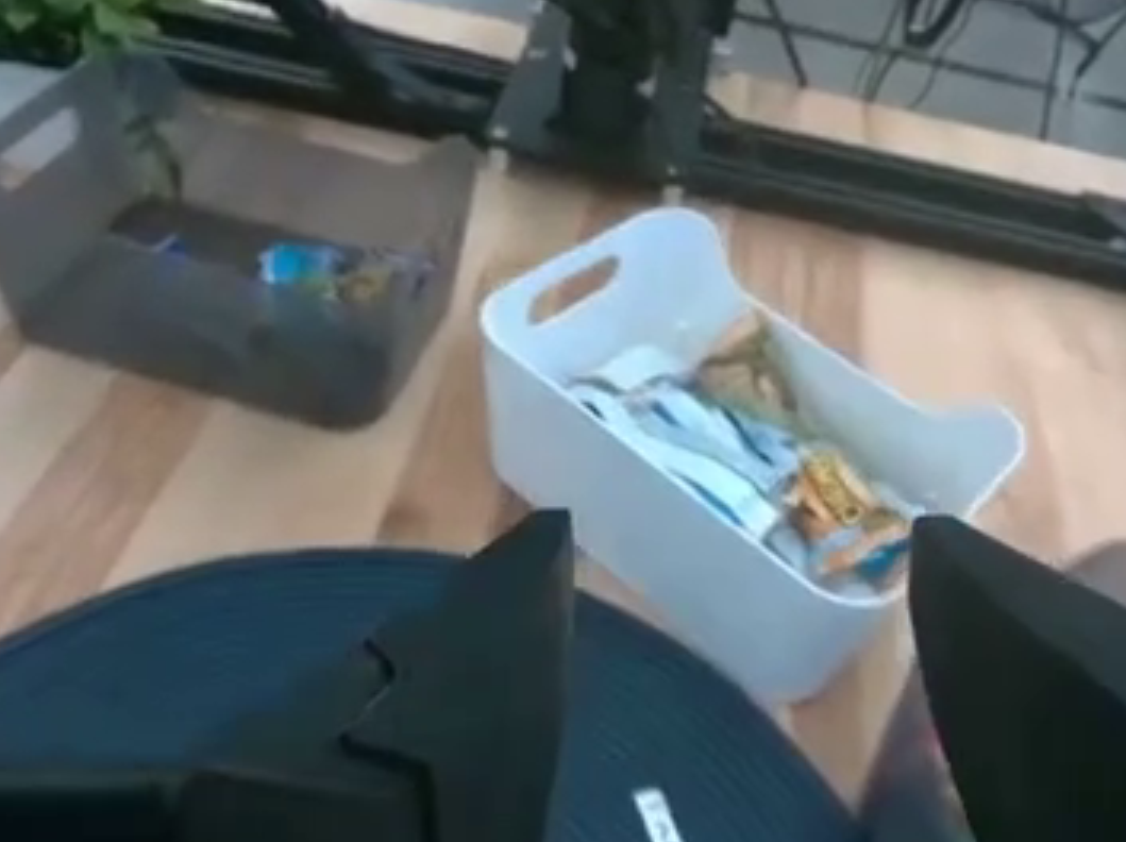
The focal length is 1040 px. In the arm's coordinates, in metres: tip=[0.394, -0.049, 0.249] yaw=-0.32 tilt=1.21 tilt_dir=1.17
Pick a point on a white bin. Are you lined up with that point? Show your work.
White bin: at (661, 543)
Spot straight below the gripper: below the picture
Offset right in the picture ≈ 0.040 m
Offset up in the picture ≈ 0.180 m
Picture right, in the arm's axes = (cos(yaw), sin(yaw)) = (cos(-0.32), sin(-0.32)) = (0.949, -0.315)
Picture up, in the arm's axes = (-sin(yaw), cos(yaw)) = (0.315, 0.949)
Move = offset right × picture right + offset up × picture up = 0.040 × (0.949, -0.315) + 0.180 × (0.315, 0.949) = (0.095, 0.158) m
Goal = tip + move = (0.394, -0.049) + (0.095, 0.158) = (0.489, 0.109) m
Distance to move = √(0.095² + 0.158²) = 0.184 m
Lined up (within 0.02 m)? 0.184 ≥ 0.02, so no
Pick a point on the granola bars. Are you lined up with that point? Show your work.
Granola bars: at (748, 454)
Spot straight below the gripper: below the picture
Offset right in the picture ≈ 0.078 m
Offset up in the picture ≈ 0.238 m
Picture right, in the arm's axes = (cos(yaw), sin(yaw)) = (cos(-0.32), sin(-0.32)) = (0.949, -0.315)
Picture up, in the arm's axes = (-sin(yaw), cos(yaw)) = (0.315, 0.949)
Move = offset right × picture right + offset up × picture up = 0.078 × (0.949, -0.315) + 0.238 × (0.315, 0.949) = (0.149, 0.201) m
Goal = tip + move = (0.394, -0.049) + (0.149, 0.201) = (0.543, 0.152) m
Distance to move = √(0.149² + 0.201²) = 0.250 m
Lined up (within 0.02 m)? 0.250 ≥ 0.02, so no
